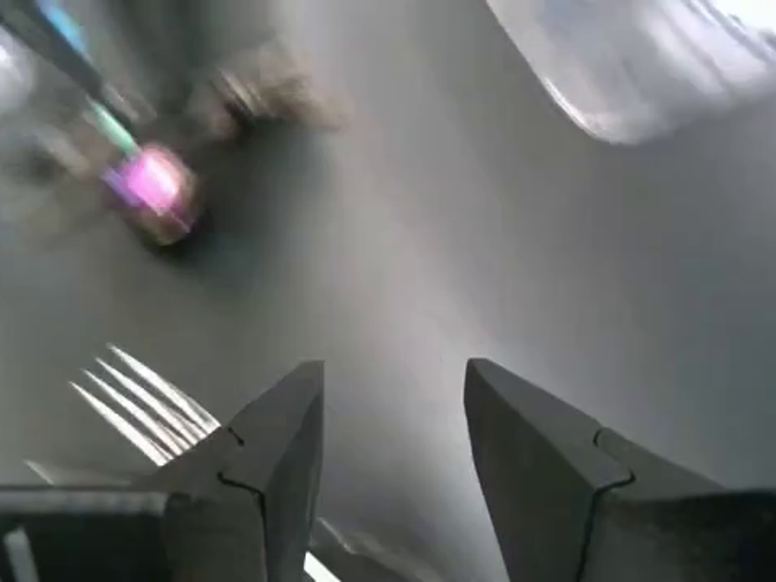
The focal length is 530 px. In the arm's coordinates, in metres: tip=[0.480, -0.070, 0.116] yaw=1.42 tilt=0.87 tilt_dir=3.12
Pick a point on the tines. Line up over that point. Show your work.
Tines: pixel (146, 406)
Going straight down, the gripper lands at: (414, 469)
Offset right in the picture ≈ -0.113 m
Offset up in the picture ≈ 0.027 m
Picture right, in the arm's axes = (cos(yaw), sin(yaw)) = (cos(1.42), sin(1.42)) = (0.150, 0.989)
Picture up, in the arm's axes = (-sin(yaw), cos(yaw)) = (-0.989, 0.150)
Move = offset right · picture right + offset up · picture up = -0.113 · (0.150, 0.989) + 0.027 · (-0.989, 0.150) = (-0.044, -0.108) m
Goal = tip + move = (0.480, -0.070) + (-0.044, -0.108) = (0.436, -0.178) m
Length of the move = √((-0.044)² + (-0.108)²) = 0.117 m
Lined up to begin with (within 0.02 m)? 0.117 ≥ 0.02, so no
